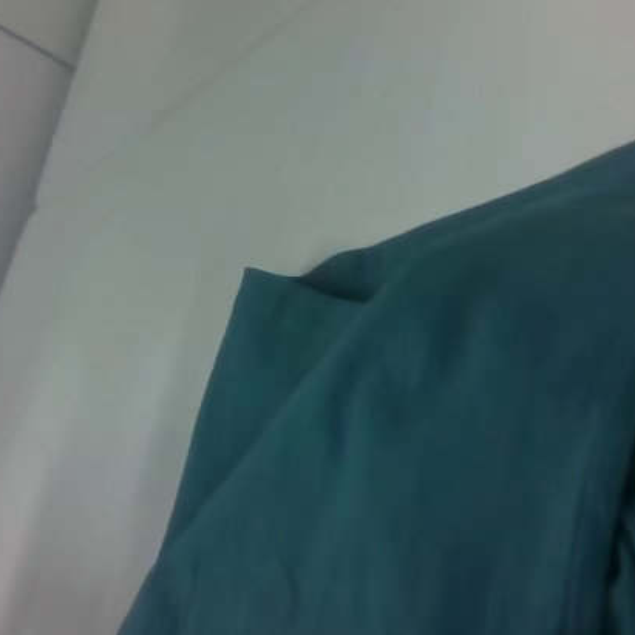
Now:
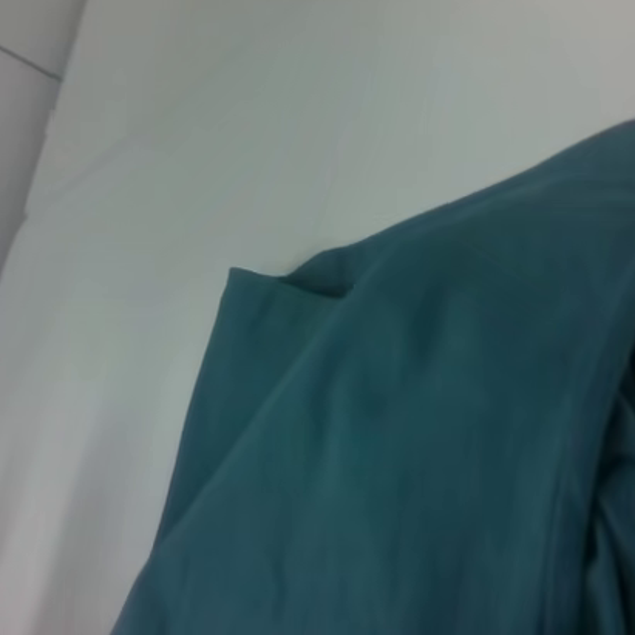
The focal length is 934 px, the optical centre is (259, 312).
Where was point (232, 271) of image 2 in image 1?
[247, 270]
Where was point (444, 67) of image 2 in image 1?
[467, 71]
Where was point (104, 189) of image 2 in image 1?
[116, 182]
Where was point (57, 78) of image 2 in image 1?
[71, 68]
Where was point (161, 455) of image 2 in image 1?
[170, 452]
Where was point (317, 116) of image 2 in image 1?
[336, 117]
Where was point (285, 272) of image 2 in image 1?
[300, 273]
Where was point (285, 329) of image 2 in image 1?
[300, 331]
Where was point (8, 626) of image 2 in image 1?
[12, 618]
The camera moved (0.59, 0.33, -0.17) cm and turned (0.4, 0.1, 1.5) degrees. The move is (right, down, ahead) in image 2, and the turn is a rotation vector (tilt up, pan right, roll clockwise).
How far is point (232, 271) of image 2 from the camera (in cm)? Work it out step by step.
In image 1: (247, 270)
Lens distortion: small
Corrected for the turn = (247, 270) rotated by (-0.4, -0.1, -1.5) degrees = (244, 277)
Parallax in x = 244 - 232 = 12 px
Pixels from centre = 244 - 259 = -15 px
Depth = (focal length · move right - pixels from centre · move ahead) / parallax = (934 · 0.59 - (-15) · (-0.17)) / 12 = (551.06 - 2.55) / 12 = 548.51 / 12 = 45.7 cm
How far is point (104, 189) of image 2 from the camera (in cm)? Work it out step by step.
In image 1: (116, 182)
Lens distortion: small
Corrected for the turn = (116, 182) rotated by (-0.4, -0.1, -1.5) degrees = (111, 192)
Parallax in x = 111 - 104 = 7 px, too small to triangulate
Depth ≈ 77.7 cm
